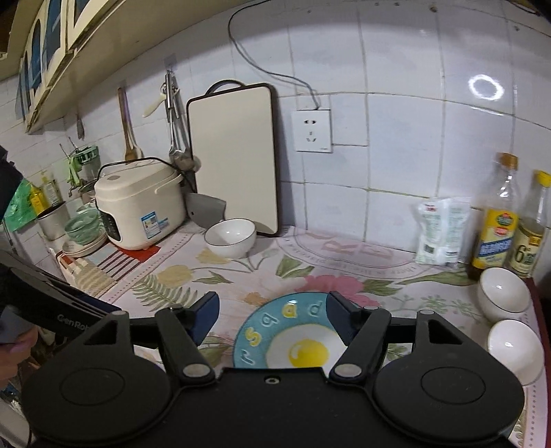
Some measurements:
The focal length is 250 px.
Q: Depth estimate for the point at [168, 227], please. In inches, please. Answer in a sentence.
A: It's roughly 27.2 inches from the lens.
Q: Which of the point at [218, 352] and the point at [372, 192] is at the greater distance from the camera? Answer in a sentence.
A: I think the point at [372, 192].
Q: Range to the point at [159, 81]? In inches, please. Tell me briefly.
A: Roughly 24.7 inches.
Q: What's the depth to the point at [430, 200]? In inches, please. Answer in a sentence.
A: Its depth is about 16.9 inches.
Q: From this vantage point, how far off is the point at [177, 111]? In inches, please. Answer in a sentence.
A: It's roughly 25.2 inches from the lens.
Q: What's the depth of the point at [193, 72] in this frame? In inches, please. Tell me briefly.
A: 22.1 inches or so.
